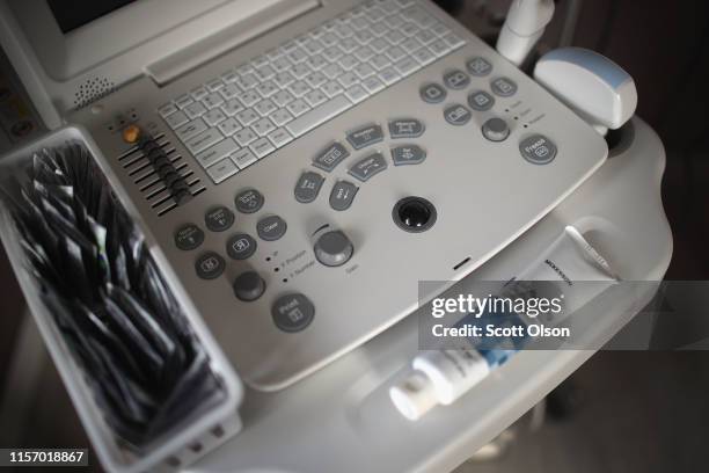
If you stretched a string from the white keyboard key near 319,115 straight to pixel 109,394, how long would it be?
I'd say 308 mm.

Does the gray rubber button near 292,312 fall at a range of less than 2000 mm from the camera? (yes/no)
yes

Relative to the camera, is pixel 156,307 nearer than pixel 357,118? (yes/no)
yes

Checking: how far is the white keyboard key near 319,115 from my camera right now?
Its depth is about 855 mm.

Depth to the white plastic housing near 589,86, please.
Around 838 mm.

